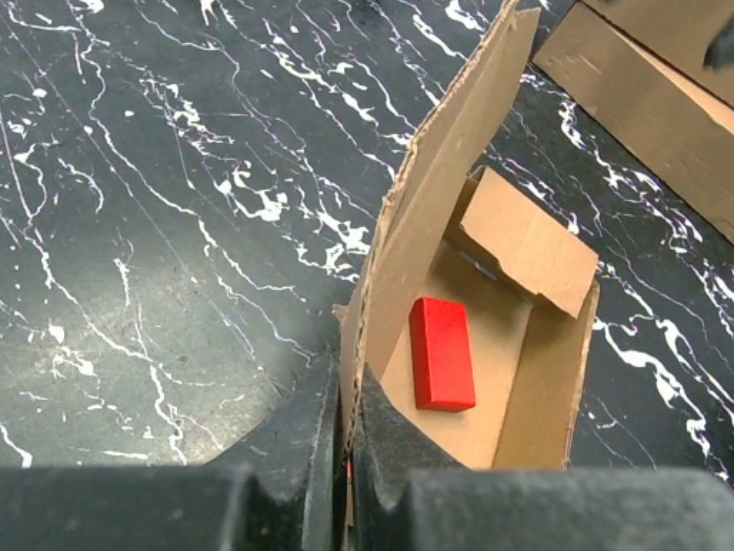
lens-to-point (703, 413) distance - 36.7 cm
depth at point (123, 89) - 34.0 cm
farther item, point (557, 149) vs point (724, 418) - point (557, 149)
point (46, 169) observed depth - 29.5 cm
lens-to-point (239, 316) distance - 28.9 cm
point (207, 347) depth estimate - 27.4 cm
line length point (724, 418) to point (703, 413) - 1.8 cm
